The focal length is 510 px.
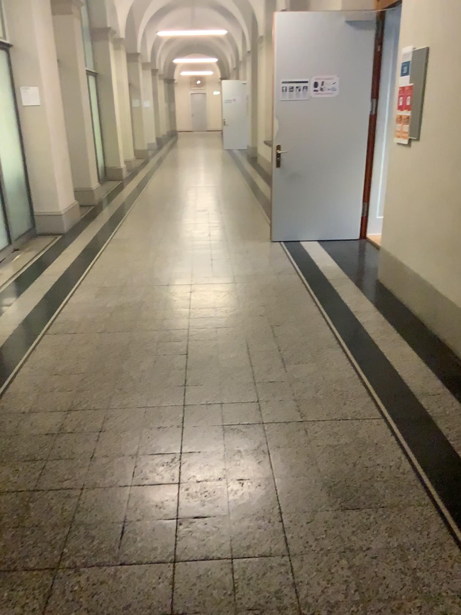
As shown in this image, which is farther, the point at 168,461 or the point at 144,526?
the point at 168,461

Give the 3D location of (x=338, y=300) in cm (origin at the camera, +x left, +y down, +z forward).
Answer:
(-87, 0, 409)

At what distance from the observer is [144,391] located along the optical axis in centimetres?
284

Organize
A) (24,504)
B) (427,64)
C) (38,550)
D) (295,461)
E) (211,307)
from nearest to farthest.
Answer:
(38,550)
(24,504)
(295,461)
(427,64)
(211,307)

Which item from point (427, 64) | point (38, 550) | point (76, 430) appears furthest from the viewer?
point (427, 64)

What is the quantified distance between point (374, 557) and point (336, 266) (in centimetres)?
344

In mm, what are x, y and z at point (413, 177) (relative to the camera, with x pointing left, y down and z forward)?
(-1338, -896, 3721)

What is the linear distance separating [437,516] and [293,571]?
0.63 m

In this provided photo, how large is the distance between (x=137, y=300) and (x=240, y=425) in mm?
1932

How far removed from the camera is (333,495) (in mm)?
2064

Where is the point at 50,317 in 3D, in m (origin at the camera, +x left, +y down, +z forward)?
(1.36, 0.12, 3.89)

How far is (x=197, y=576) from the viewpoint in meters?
1.71

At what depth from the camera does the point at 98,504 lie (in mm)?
2035

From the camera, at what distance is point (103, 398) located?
9.13 feet

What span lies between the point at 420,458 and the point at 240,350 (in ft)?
4.43

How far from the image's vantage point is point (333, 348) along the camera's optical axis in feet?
10.8

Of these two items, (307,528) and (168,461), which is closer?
(307,528)

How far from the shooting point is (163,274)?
4777 mm

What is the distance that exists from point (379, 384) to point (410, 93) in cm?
219

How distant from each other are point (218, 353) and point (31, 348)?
4.09ft

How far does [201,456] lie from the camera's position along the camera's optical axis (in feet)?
7.57

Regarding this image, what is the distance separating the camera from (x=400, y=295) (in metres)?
4.06

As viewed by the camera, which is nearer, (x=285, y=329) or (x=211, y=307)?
(x=285, y=329)
